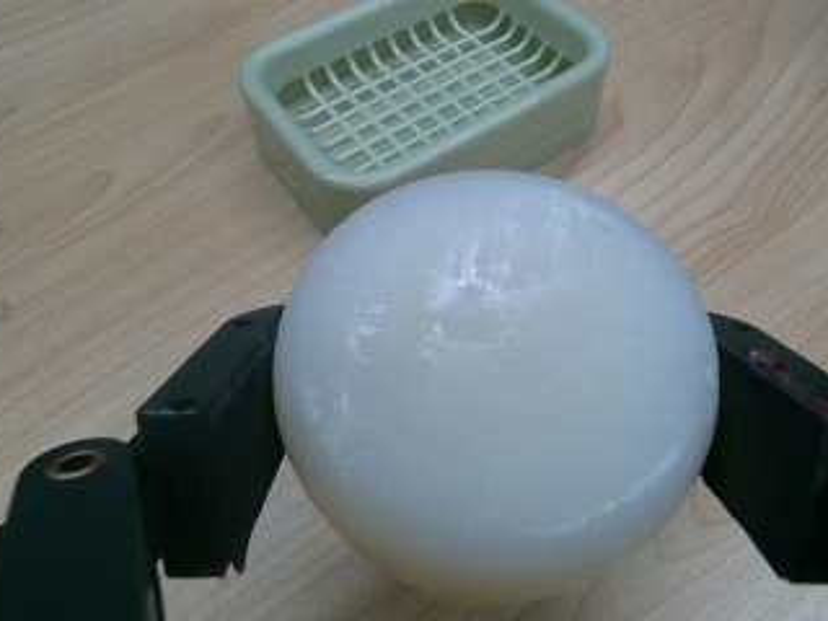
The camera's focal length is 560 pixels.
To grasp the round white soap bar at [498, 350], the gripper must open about 5.4 centimeters.
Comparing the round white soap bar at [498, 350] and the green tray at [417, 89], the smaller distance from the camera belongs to the round white soap bar.
